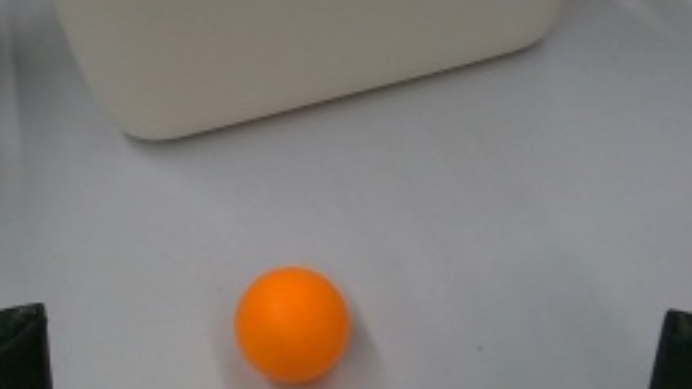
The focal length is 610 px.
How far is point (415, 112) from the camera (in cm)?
30.0
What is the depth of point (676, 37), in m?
0.32
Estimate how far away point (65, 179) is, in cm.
28.8
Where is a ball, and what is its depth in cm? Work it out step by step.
Pixel: (293, 323)
Endpoints: (291, 268), (291, 384)
Span in the image = 384 − 268 = 116 px
Physical span ≈ 4.0 cm
Depth = focal length × physical span / span in the image = 610 × 4.0 / 116 = 21.0 cm
